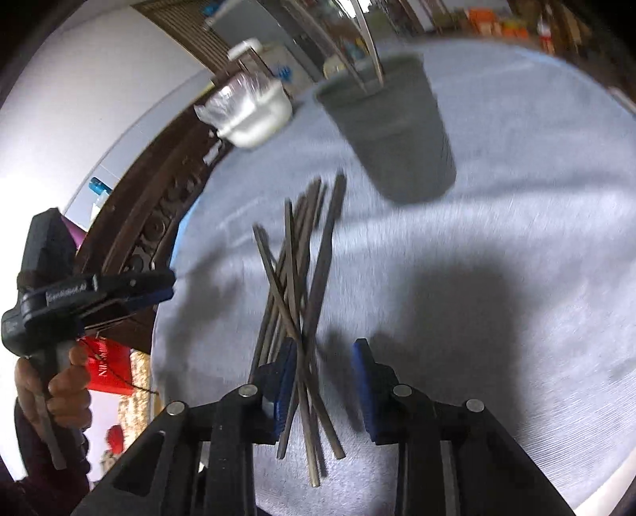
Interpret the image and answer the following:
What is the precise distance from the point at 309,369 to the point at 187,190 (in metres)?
0.57

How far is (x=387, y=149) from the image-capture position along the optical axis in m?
0.13

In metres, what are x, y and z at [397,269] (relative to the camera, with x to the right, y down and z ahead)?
(0.050, -0.007, 0.157)

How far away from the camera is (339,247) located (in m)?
0.20

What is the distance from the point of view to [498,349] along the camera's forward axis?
10.0 cm

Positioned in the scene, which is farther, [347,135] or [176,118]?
[176,118]

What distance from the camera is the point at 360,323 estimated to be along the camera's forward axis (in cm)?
15.4

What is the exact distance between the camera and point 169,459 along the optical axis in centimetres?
4.4

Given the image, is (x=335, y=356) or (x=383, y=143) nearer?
(x=383, y=143)

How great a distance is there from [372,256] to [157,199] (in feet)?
1.75

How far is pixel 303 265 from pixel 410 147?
0.12 m

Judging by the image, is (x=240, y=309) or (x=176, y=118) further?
(x=176, y=118)

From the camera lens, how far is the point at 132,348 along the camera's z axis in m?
0.38

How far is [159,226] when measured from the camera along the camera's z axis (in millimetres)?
468

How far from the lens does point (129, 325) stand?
0.38 m

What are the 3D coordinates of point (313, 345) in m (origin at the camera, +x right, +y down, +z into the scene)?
(-0.006, 0.045, 0.166)

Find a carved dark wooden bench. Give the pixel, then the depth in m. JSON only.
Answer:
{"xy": [159, 206], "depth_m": 0.463}

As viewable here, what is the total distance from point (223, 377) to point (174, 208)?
1.588ft
